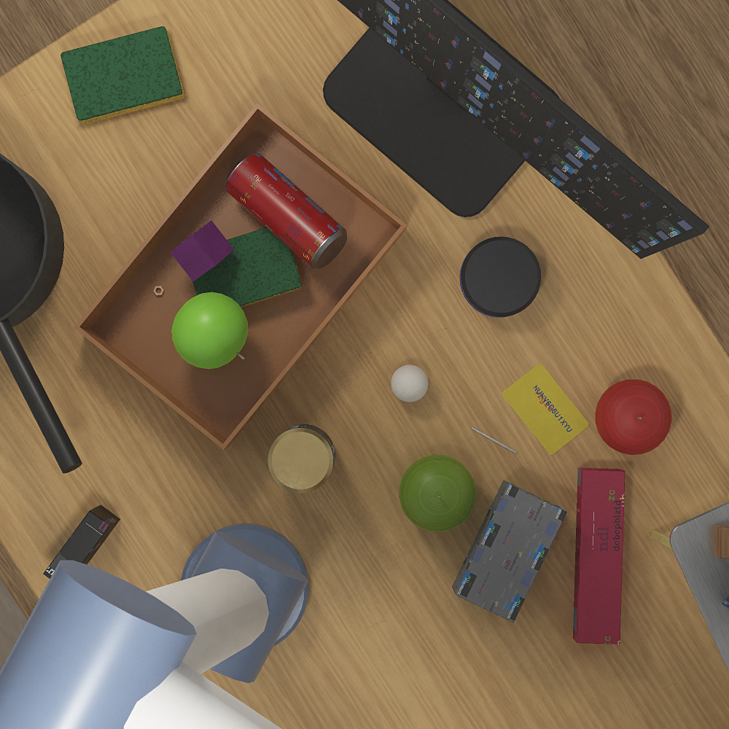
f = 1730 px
The camera is separated from the sponge located at (x=122, y=75) by 1.83 m.
The box located at (x=86, y=538) appears at a camera distance of 1.79 m.
From the lens, the surface at (x=633, y=388) is about 1.80 m away.
Of the surface at (x=386, y=87) and the surface at (x=129, y=645), the one nearer the lens is the surface at (x=129, y=645).
In this image, the depth of the surface at (x=286, y=145) is roughly 1.86 m.
The distance from the camera to the surface at (x=365, y=222) is 1.86 m.
